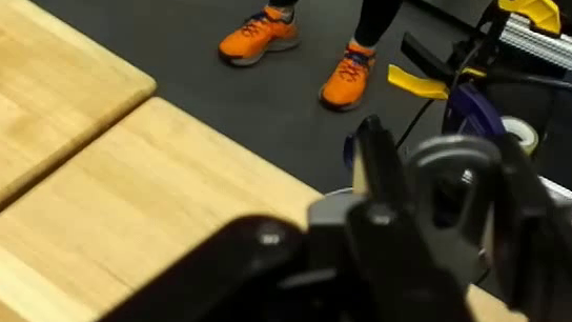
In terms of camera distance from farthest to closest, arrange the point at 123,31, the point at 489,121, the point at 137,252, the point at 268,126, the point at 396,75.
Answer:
the point at 123,31, the point at 268,126, the point at 396,75, the point at 489,121, the point at 137,252

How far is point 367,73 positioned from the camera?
2.164m

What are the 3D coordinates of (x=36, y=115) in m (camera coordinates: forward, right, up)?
(0.552, -0.178, 0.033)

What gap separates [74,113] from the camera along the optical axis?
0.561 meters

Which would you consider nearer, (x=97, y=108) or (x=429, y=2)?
(x=97, y=108)

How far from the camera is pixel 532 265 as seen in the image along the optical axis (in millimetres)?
135

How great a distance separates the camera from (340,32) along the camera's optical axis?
244.5 centimetres

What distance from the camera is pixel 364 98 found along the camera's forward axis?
222.9 centimetres

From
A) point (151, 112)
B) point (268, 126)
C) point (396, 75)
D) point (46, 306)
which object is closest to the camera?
point (46, 306)

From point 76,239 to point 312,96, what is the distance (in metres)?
1.748

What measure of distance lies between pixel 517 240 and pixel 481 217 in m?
0.024

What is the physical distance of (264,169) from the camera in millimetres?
563

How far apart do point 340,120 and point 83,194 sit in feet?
5.490

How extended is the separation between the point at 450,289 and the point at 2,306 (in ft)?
1.297

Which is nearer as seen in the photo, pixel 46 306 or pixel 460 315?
pixel 460 315

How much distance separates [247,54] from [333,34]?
358mm

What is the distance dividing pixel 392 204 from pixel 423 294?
0.110 ft

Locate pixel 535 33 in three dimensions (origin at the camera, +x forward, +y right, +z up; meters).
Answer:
(0.841, 0.277, 0.142)

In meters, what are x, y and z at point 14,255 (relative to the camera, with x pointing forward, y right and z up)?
(0.471, -0.163, -0.056)

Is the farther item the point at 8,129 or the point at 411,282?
the point at 8,129

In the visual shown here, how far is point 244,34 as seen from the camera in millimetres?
2214

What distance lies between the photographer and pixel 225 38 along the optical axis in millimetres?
2303

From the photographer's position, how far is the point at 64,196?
0.508 meters
